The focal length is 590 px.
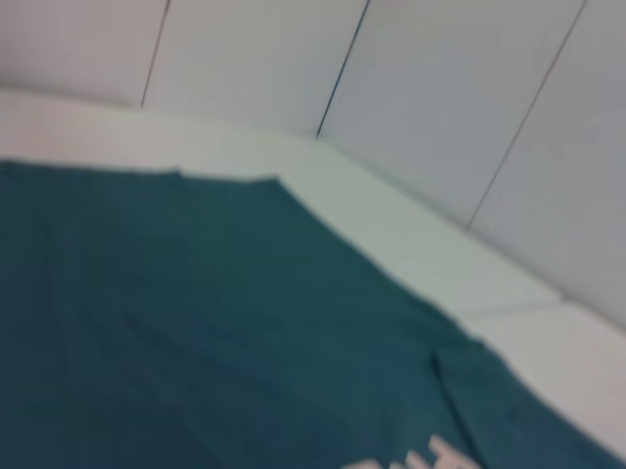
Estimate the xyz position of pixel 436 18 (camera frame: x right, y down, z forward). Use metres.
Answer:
(0.216, -0.367, 1.001)

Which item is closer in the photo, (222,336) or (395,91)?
(222,336)

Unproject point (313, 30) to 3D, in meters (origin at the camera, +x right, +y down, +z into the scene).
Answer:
(0.012, -0.372, 1.075)

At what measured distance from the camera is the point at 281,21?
3.375 feet

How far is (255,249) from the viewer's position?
625mm

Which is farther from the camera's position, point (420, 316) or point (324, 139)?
point (324, 139)

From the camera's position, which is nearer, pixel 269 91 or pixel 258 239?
pixel 258 239

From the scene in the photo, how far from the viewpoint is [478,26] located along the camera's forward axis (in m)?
0.944

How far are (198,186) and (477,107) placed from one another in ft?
1.572

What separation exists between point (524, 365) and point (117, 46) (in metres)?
0.706

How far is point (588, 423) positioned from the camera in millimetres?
542

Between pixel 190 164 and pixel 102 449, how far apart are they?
51.6cm

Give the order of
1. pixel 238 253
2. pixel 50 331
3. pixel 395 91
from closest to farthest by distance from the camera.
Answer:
1. pixel 50 331
2. pixel 238 253
3. pixel 395 91

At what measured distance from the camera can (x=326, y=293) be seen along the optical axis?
1.934 ft

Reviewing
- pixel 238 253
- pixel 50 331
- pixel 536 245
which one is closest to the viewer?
pixel 50 331

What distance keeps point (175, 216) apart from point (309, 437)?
0.316 meters

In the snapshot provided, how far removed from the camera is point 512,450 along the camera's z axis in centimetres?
45.9

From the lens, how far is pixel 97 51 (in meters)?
0.874

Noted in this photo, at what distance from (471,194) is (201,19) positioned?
51.0 cm

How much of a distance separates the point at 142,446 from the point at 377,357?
23.3 cm

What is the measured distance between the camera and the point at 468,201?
967mm

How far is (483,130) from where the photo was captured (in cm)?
94.2

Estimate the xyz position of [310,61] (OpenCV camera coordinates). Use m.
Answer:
(0.007, -0.328, 1.106)
